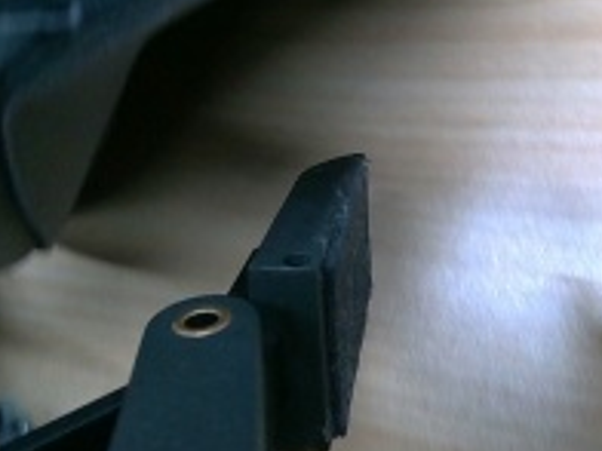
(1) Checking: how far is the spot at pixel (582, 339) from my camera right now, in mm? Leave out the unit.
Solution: 115
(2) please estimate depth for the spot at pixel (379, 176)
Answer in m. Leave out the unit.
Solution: 0.138
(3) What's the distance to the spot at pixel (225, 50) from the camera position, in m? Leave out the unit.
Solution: 0.161
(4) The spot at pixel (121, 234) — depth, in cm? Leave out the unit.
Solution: 14.5
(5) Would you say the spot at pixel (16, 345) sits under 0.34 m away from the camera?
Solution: yep
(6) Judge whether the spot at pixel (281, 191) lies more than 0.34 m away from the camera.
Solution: nope
